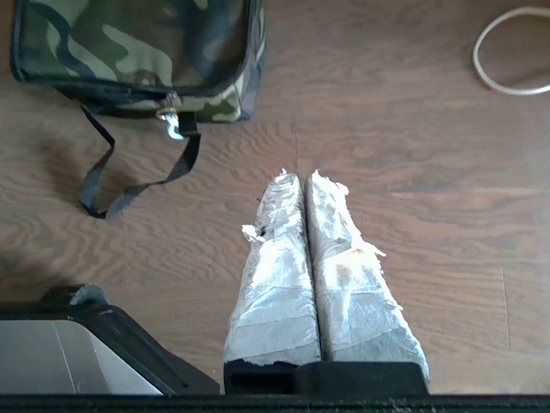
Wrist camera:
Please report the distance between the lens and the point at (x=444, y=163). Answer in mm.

601 millimeters.

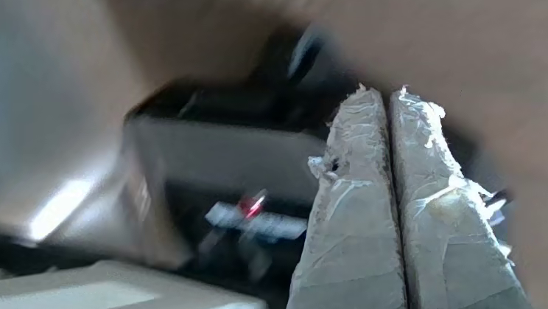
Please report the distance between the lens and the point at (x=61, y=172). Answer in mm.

1326 millimeters.

